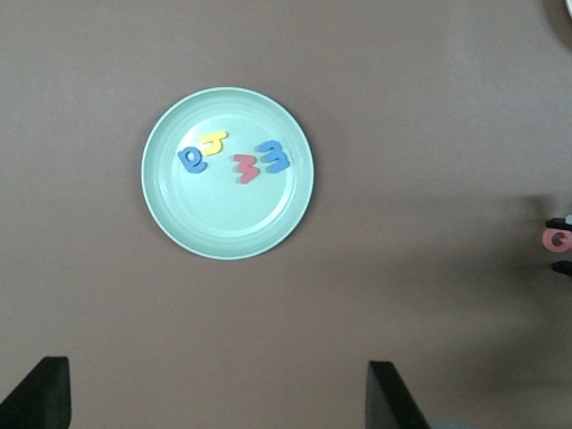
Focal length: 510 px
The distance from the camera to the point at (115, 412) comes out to 24.9 inches.
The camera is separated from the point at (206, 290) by 24.4 inches.
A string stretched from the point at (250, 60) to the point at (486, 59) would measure 10.9 inches.
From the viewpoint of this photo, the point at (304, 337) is 24.9 inches away.
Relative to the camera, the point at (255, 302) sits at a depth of 24.6 inches.
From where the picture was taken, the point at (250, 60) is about 23.1 inches away.
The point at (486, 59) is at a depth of 23.6 inches.
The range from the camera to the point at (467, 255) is 24.8 inches.
